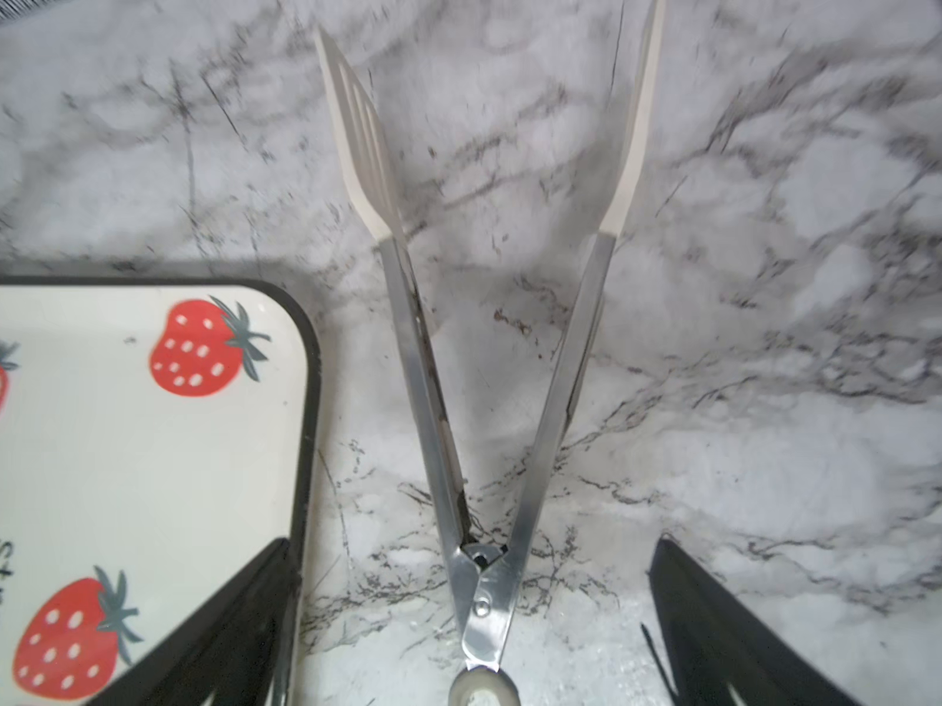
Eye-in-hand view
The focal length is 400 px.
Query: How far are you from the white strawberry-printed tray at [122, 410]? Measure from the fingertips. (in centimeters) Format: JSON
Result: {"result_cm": 20.6}
